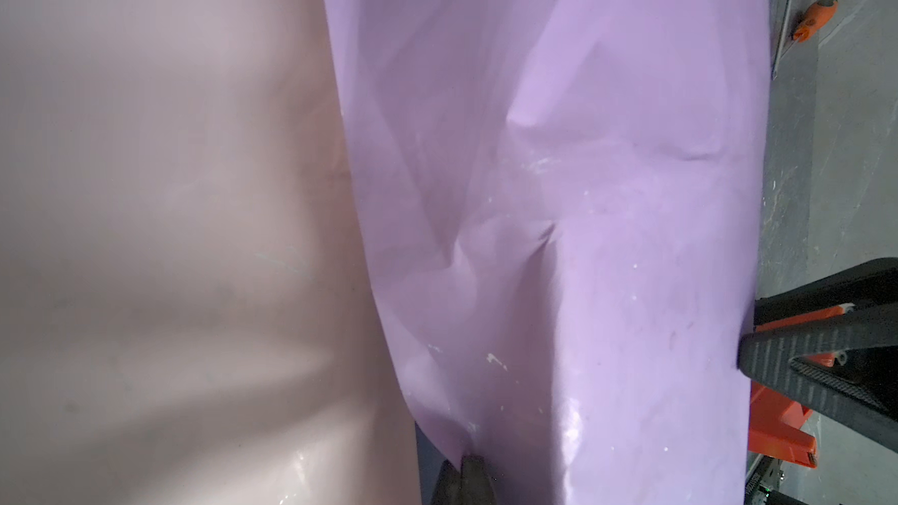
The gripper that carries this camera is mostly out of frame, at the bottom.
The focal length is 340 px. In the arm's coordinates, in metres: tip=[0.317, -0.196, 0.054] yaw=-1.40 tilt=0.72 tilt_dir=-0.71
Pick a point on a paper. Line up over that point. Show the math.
Paper: pixel (610, 264)
Where the gripper would land: (459, 485)
Offset right in the image ≈ 0.015 m
Offset up in the image ≈ 0.056 m
Image right, in the arm's axes = (cos(yaw), sin(yaw)) = (cos(-1.40), sin(-1.40)) = (0.170, -0.985)
Image up, in the arm's axes = (-sin(yaw), cos(yaw)) = (0.985, 0.170)
Move = offset right · image right + offset up · image up = 0.015 · (0.170, -0.985) + 0.056 · (0.985, 0.170) = (0.058, -0.005) m
Goal = tip + move = (0.317, -0.196) + (0.058, -0.005) = (0.375, -0.201) m
Distance to move = √(0.058² + (-0.005)²) = 0.058 m
Lined up already (within 0.02 m)? 0.058 ≥ 0.02, so no
